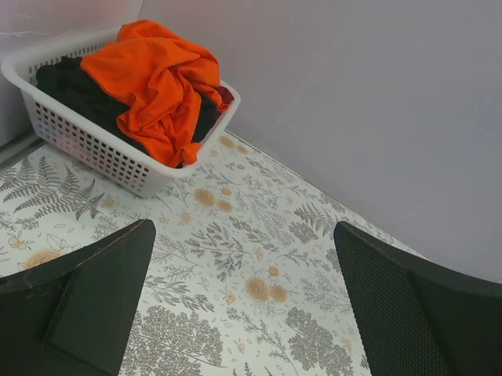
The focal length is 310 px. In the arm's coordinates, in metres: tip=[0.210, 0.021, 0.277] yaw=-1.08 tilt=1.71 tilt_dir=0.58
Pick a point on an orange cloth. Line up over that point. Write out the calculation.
Orange cloth: pixel (152, 70)
Spot straight below the gripper: below the image
Error right in the image ≈ -0.091 m
Error up in the image ≈ 0.332 m
Image right, in the arm's axes = (cos(yaw), sin(yaw)) = (cos(-1.08), sin(-1.08)) = (0.471, -0.882)
Image up, in the arm's axes = (-sin(yaw), cos(yaw)) = (0.882, 0.471)
Move = error right × image right + error up × image up = -0.091 × (0.471, -0.882) + 0.332 × (0.882, 0.471) = (0.250, 0.237) m
New position = tip + move = (0.210, 0.021) + (0.250, 0.237) = (0.460, 0.258) m
Length of the move = √(0.250² + 0.237²) = 0.344 m
Lined up before the move (within 0.02 m)? 0.344 ≥ 0.02, so no
